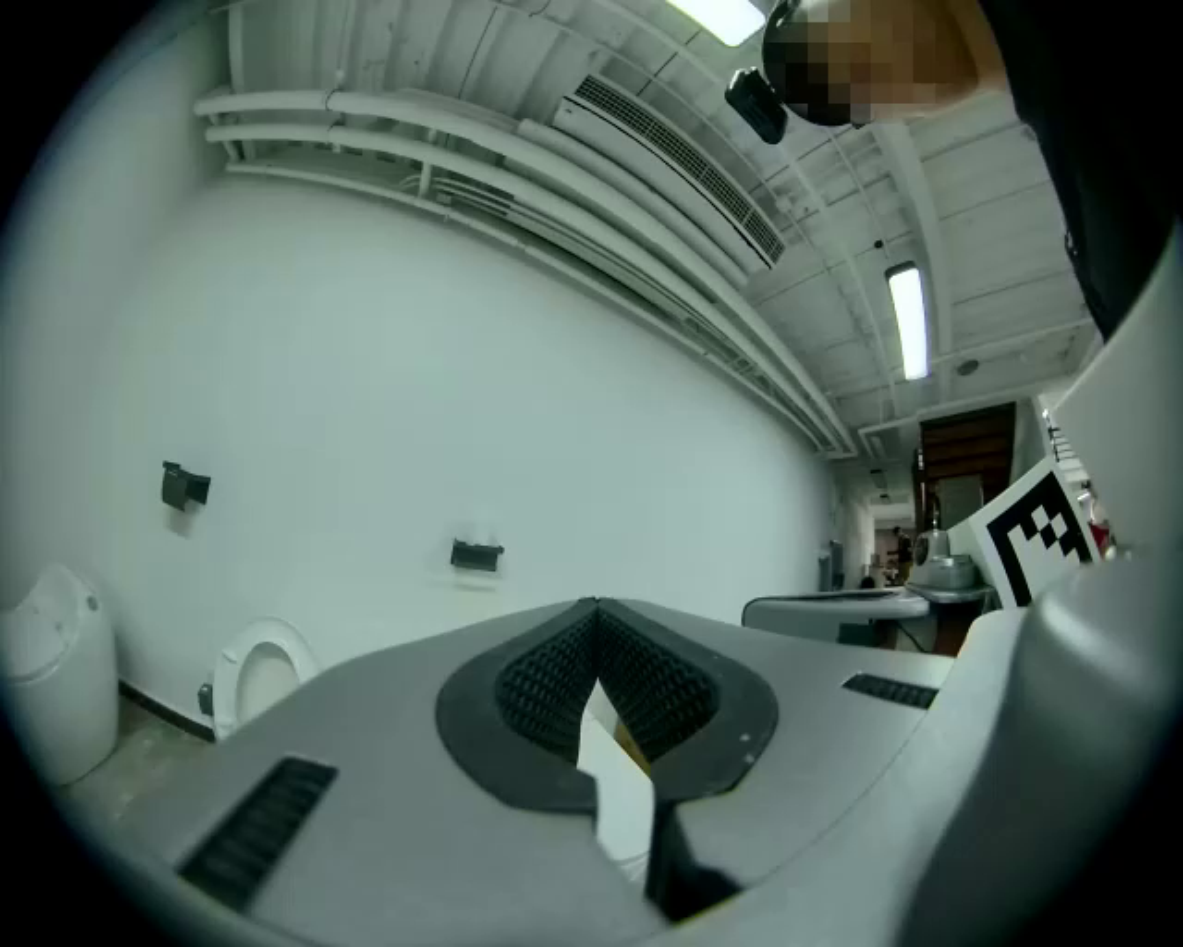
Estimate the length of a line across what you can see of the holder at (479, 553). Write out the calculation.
Physical span ≈ 17.7 cm
Edges: (452, 553), (500, 560)
Span in pixels = √((500 - 452)² + (560 - 553)²) = 49 px
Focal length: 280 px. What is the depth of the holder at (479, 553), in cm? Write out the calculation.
Distance = focal length · physical span / span in pixels = 280 · 17.7 / 49 = 101.1 cm
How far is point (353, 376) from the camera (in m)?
0.837
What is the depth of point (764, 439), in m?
2.394
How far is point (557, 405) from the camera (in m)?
1.290
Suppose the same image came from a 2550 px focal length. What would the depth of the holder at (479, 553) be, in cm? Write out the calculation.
Distance = focal length · physical span / span in pixels = 2550 · 17.7 / 49 = 921.1 cm
